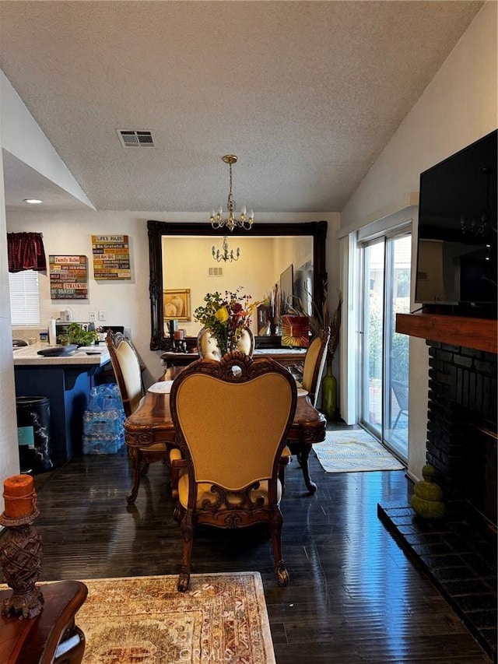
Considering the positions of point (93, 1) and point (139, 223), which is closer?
point (93, 1)

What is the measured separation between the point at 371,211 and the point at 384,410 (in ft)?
6.09

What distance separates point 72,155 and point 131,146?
0.54 meters

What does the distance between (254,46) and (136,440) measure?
2.35 m

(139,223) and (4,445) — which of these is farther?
(139,223)

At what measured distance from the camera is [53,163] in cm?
347

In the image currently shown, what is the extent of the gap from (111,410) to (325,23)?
10.9 feet

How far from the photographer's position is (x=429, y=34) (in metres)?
2.39

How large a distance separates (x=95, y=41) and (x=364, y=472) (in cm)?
342

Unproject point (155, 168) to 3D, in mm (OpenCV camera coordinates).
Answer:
(-858, -1495, 3818)

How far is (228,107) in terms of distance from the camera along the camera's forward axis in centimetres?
302

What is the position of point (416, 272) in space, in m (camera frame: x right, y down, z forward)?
(1.00, -0.36, 2.48)

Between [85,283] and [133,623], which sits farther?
[85,283]

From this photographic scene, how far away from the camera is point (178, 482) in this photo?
2160mm

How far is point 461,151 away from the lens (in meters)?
2.01

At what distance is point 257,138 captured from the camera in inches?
134

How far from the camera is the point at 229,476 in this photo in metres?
1.91

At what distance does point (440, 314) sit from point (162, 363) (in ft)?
10.8

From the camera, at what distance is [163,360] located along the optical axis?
15.3ft

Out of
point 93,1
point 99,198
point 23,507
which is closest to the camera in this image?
point 23,507

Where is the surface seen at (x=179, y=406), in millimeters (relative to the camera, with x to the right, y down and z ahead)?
(-298, 319, 1784)

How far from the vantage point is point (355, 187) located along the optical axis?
4238mm

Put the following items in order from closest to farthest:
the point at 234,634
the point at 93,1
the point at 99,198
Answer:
1. the point at 234,634
2. the point at 93,1
3. the point at 99,198
